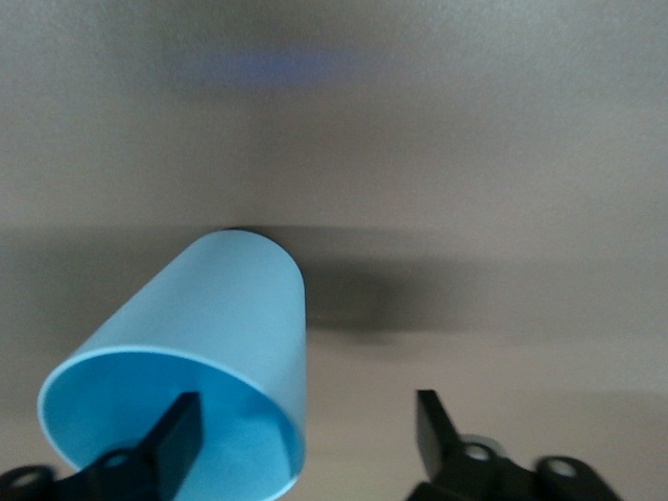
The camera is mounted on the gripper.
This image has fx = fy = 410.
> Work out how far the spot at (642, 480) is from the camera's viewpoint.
24.8 cm.
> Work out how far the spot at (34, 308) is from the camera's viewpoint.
20.3 cm.
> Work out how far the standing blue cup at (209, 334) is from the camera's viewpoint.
11.0 cm.
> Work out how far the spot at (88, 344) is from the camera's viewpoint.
10.7 cm.
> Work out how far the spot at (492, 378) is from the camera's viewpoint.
21.0 cm.
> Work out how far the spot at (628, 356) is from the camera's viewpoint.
19.8 cm.
